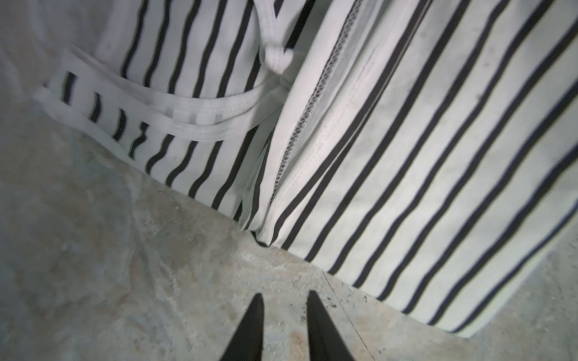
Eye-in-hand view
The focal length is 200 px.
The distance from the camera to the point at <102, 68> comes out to 15 cm.
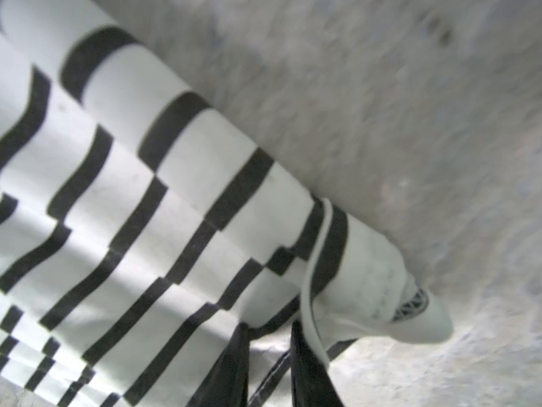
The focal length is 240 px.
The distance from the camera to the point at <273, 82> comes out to 6 cm.
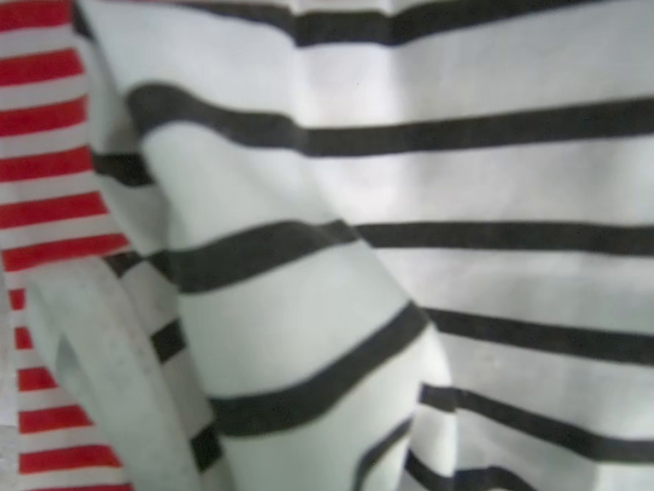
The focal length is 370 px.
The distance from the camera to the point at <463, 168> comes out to 7 cm.
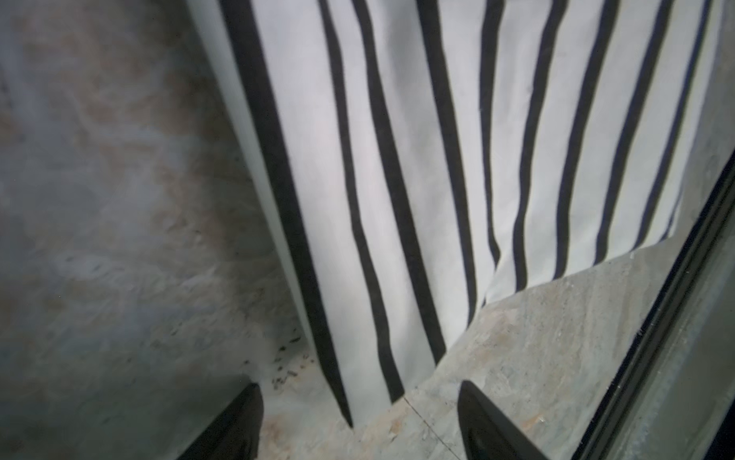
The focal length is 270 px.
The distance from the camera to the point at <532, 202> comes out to 11 cm.
